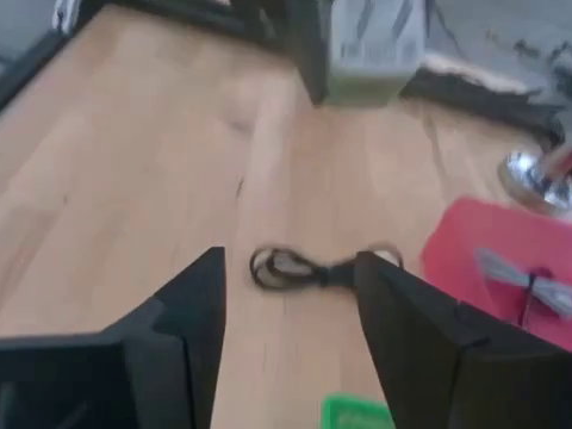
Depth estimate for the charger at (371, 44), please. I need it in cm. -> The camera depth at the charger at (371, 44) is 14.2 cm.
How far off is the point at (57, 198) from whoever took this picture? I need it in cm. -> From where the picture was taken, the point at (57, 198) is about 30.7 cm away.
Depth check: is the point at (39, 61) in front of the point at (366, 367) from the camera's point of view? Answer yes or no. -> No
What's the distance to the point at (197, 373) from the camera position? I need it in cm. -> By my estimate, the point at (197, 373) is 7.6 cm from the camera.
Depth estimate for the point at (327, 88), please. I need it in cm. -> The point at (327, 88) lies at roughly 16.0 cm from the camera.
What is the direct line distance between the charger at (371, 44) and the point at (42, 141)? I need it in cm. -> Measured point to point, the charger at (371, 44) and the point at (42, 141) are 31.9 cm apart.
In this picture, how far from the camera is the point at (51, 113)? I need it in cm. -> Looking through the camera, the point at (51, 113) is about 36.4 cm away.
